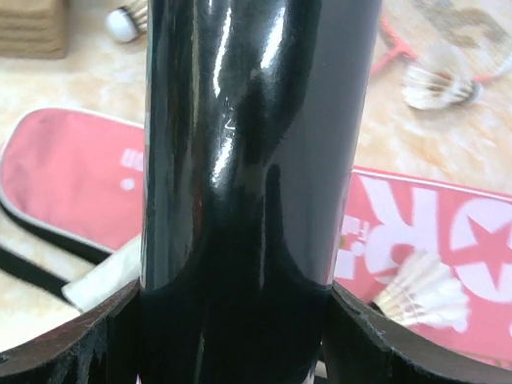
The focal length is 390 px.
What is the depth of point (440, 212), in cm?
37.4
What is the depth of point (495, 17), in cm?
47.7
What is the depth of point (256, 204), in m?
0.09
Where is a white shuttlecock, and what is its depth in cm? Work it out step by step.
Position in the image: (437, 82)
Opposite edges: (420, 56), (450, 104)
Size in pixels = √((450 − 420)² + (104 − 56)²) = 57 px
Actual size ≈ 6.4 cm
Distance from the camera = focal length × actual size / size in pixels = 390 × 6.4 / 57 = 43.8 cm
